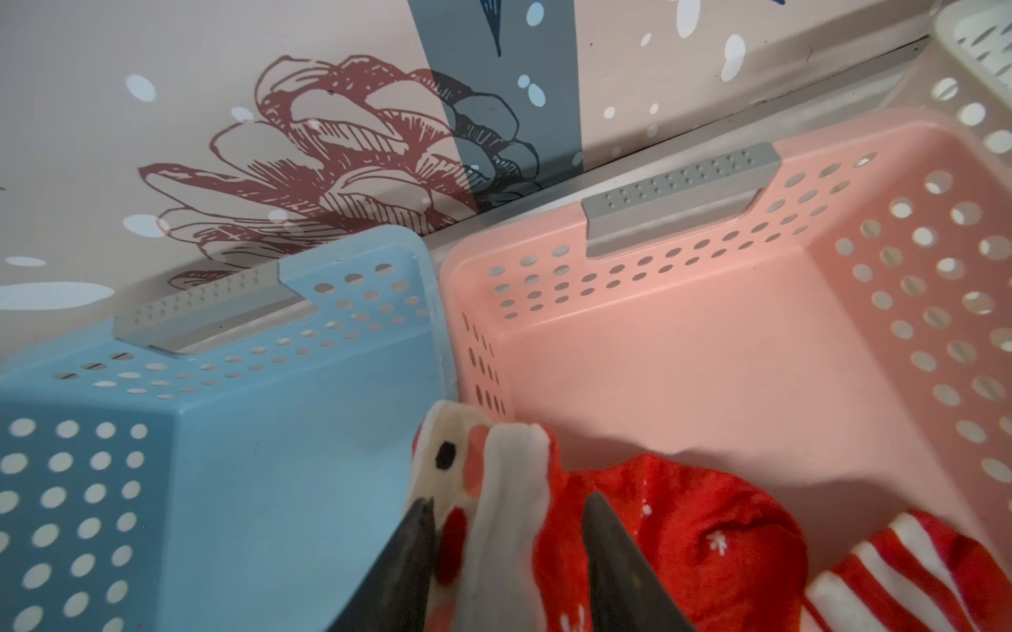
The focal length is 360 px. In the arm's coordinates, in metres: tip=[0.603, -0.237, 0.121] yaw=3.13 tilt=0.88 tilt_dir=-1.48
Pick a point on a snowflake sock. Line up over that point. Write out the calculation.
Snowflake sock: at (684, 520)
Where the gripper would land: (504, 509)
Error right in the picture ≈ 0.069 m
Error up in the picture ≈ -0.010 m
Picture right, in the arm's axes = (cos(yaw), sin(yaw)) = (cos(3.13), sin(3.13)) = (-1.000, 0.012)
Picture up, in the arm's axes = (-sin(yaw), cos(yaw)) = (-0.012, -1.000)
Move = error right * picture right + error up * picture up = 0.069 * (-1.000, 0.012) + (-0.010) * (-0.012, -1.000) = (-0.069, 0.011) m
Goal = tip + move = (0.603, -0.237) + (-0.069, 0.011) = (0.534, -0.226) m
Length of the move = sqrt((-0.069)^2 + 0.011^2) = 0.070 m
Lined up before the move (within 0.02 m)? 0.070 >= 0.02, so no
